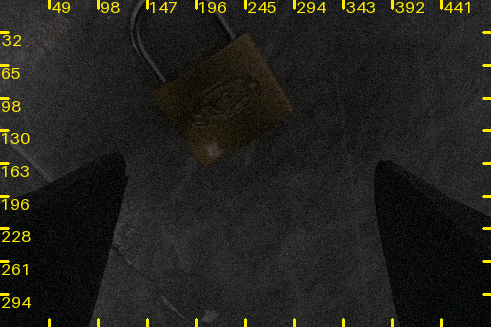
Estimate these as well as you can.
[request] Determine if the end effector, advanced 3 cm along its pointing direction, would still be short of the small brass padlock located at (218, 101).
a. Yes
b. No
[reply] b
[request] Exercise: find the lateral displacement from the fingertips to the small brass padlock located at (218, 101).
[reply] left by 1.0 cm
